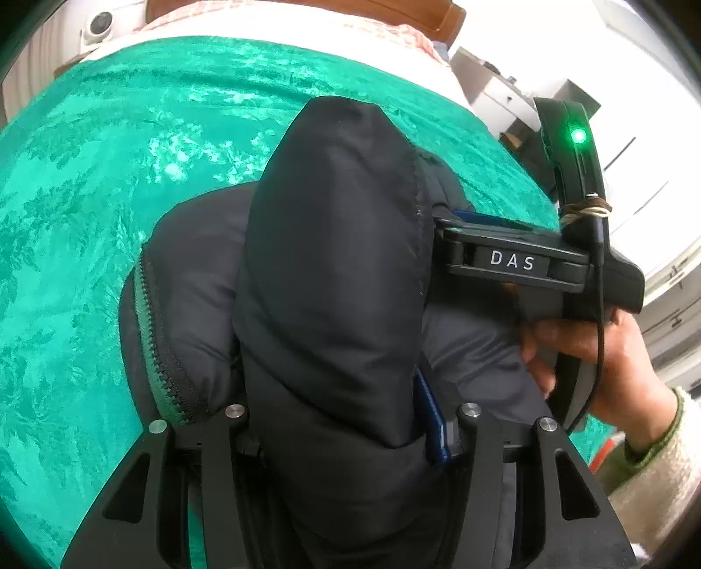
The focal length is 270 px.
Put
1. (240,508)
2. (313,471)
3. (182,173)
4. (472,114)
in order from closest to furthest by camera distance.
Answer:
(240,508), (313,471), (182,173), (472,114)

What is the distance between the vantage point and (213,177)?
239 mm

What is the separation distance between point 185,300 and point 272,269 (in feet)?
0.140

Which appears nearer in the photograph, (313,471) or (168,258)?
(313,471)

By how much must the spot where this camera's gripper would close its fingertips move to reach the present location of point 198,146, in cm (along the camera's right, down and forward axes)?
(-17.6, -20.5, 12.0)

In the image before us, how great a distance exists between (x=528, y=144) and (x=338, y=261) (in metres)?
1.961

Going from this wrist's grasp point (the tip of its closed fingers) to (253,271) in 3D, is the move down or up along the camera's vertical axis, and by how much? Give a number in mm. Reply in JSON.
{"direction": "up", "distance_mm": 42}

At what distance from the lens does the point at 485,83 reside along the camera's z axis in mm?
1130

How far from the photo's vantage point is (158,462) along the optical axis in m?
0.047

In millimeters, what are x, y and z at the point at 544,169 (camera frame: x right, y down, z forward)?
(1293, -797, 1282)

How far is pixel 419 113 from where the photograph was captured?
58.5 cm

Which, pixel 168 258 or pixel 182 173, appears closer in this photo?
pixel 168 258

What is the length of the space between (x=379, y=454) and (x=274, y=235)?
83 mm

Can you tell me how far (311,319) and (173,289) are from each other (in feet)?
0.216

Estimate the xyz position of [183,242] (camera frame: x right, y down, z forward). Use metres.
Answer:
(-0.074, -0.022, 0.106)

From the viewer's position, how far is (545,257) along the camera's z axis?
0.093 metres

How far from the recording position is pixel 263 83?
36.7 cm

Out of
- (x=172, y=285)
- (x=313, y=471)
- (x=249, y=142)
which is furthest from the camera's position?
(x=249, y=142)

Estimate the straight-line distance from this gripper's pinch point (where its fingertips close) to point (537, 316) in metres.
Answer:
0.115

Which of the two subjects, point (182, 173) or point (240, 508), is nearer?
point (240, 508)

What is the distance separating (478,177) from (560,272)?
51.6cm

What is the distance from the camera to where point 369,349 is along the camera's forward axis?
7.9 centimetres

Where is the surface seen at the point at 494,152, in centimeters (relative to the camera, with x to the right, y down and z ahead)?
(46.7, -43.7, 68.1)

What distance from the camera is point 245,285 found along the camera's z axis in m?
0.098

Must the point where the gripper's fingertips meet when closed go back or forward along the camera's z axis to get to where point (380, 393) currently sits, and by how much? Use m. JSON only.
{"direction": "back", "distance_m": 0.053}

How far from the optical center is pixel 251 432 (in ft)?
0.251
